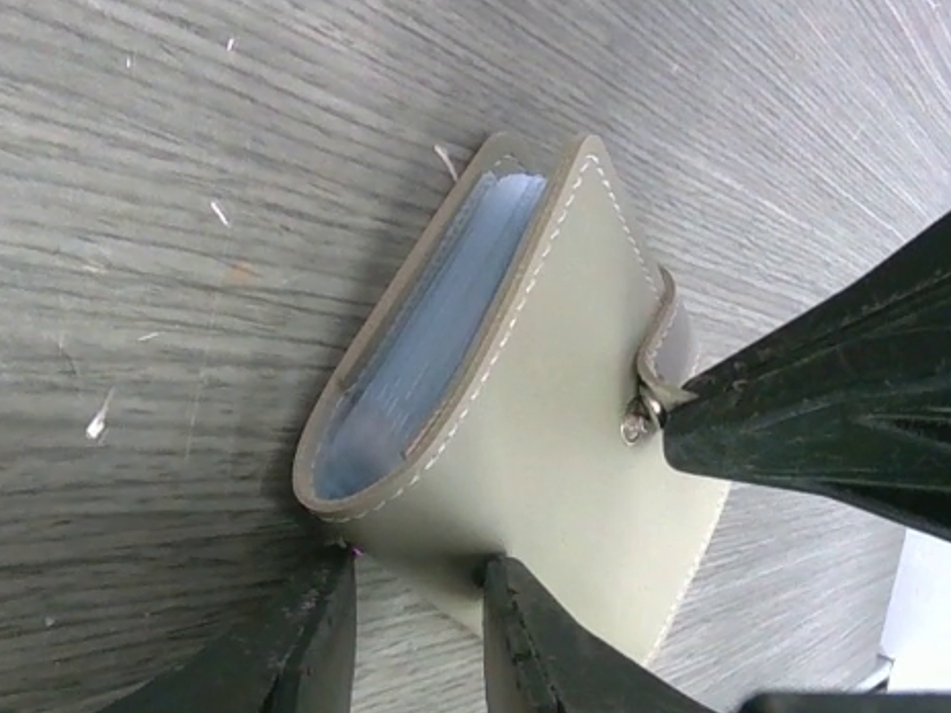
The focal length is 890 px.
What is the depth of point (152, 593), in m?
0.125
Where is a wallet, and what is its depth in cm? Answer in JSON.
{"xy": [482, 453], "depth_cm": 13.6}
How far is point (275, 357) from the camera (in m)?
0.133
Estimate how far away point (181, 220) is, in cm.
11.6
